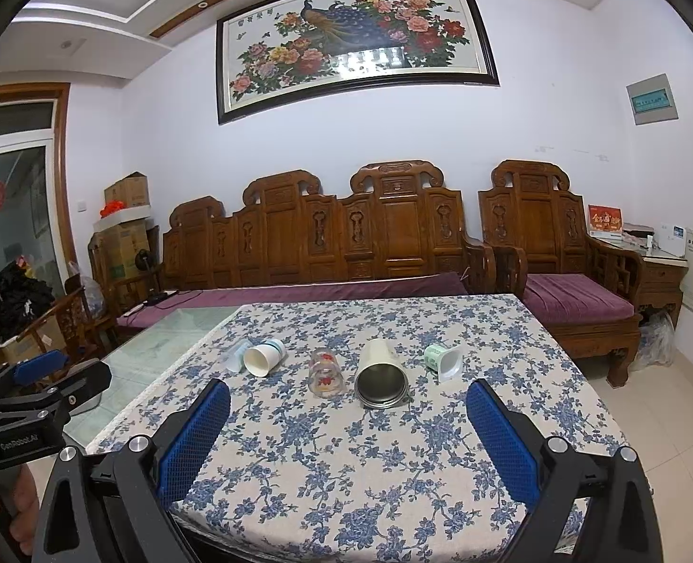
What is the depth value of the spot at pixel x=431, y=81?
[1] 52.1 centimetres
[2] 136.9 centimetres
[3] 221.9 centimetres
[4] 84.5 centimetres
[2]
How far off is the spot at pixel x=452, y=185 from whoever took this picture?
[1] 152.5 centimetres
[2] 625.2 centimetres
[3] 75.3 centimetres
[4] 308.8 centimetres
[1]
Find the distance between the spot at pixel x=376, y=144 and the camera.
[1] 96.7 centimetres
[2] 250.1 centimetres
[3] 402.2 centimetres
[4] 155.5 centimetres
[4]
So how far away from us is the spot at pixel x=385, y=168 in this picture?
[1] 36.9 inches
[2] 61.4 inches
[2]
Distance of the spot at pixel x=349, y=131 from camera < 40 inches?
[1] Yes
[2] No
[2]
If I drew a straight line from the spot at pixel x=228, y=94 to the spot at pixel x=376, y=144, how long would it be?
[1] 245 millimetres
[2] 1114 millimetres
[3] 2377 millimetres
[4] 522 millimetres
[2]
